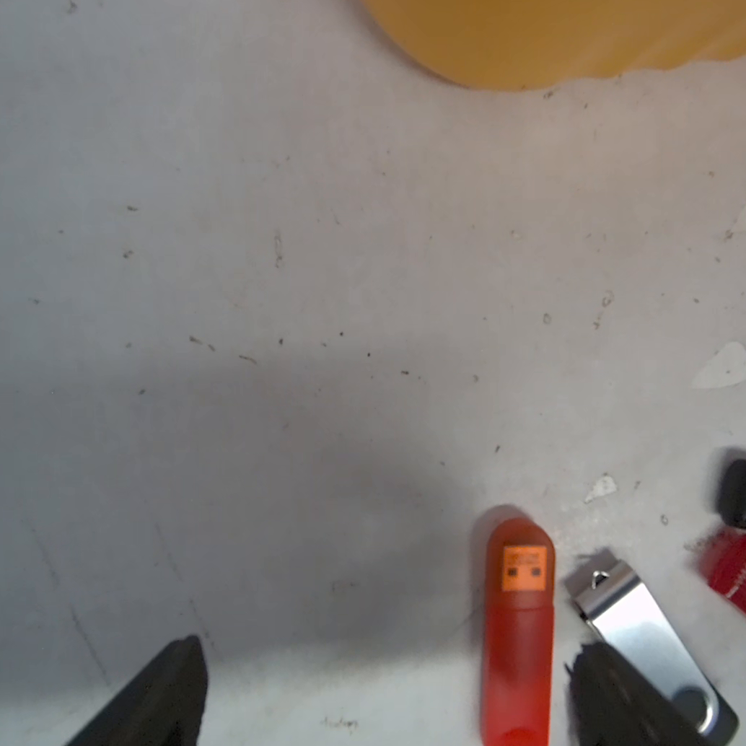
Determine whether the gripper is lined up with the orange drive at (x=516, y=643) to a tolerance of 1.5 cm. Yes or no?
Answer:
No
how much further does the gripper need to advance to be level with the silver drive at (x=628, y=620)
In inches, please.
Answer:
Approximately 1.1 in.
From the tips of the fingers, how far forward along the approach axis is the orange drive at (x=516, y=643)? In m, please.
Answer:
Still 0.020 m.
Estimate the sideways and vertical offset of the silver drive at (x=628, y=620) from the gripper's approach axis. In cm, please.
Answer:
It's 6.1 cm to the right and 2.1 cm down in the gripper's frame.
